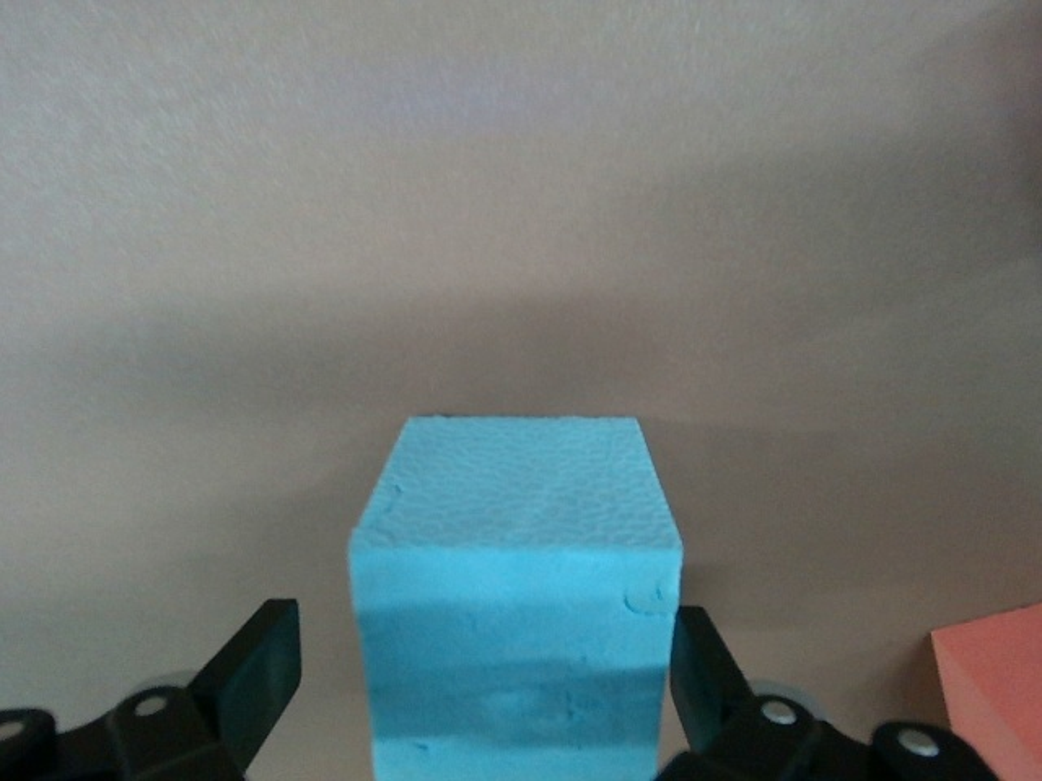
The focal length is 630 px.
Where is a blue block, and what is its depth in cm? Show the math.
Pixel: (515, 554)
Endpoints: (354, 598), (678, 598)
Apparent size = 678 - 354 = 324 px
Real size ~ 5.7 cm
Depth = focal length * real size / apparent size = 630 * 5.7 / 324 = 11.1 cm
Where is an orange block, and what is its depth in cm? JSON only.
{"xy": [989, 658], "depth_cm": 17.2}
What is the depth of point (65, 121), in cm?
14.0
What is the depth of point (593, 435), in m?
0.152
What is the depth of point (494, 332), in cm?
15.4
